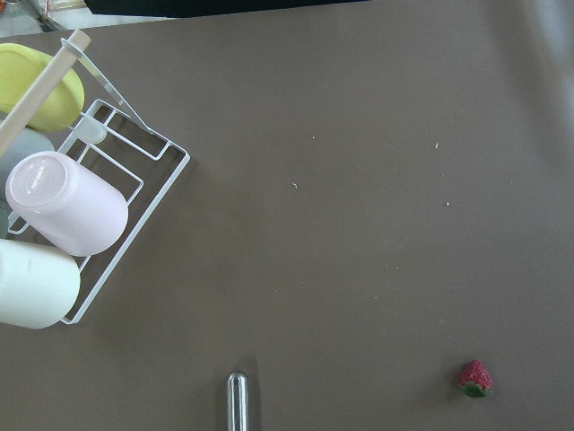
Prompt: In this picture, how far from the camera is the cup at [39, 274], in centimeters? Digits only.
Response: 33.6

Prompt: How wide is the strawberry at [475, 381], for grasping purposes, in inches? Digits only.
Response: 1.3

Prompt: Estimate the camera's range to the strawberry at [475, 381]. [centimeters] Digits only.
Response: 42.4

